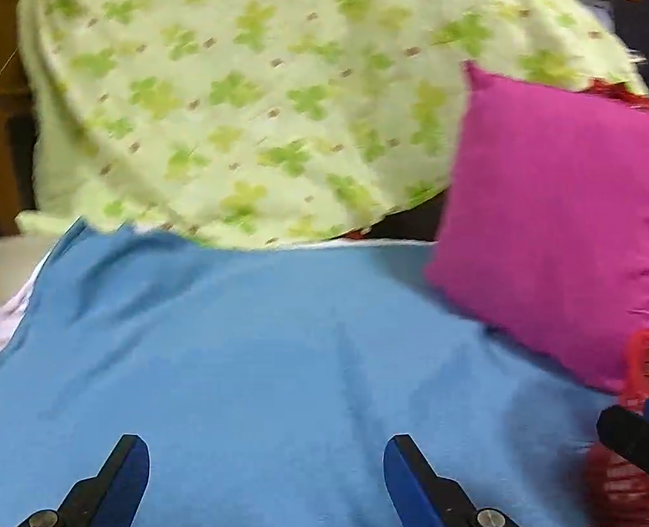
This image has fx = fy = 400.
Query: What's the depth to the point at 205,320?
Result: Roughly 53 cm.
Query: Could you estimate how far the point at 471,374 is from the camera?
Result: I'd estimate 44 cm.
Query: please estimate depth for the point at 280,91
Result: Its depth is about 94 cm.
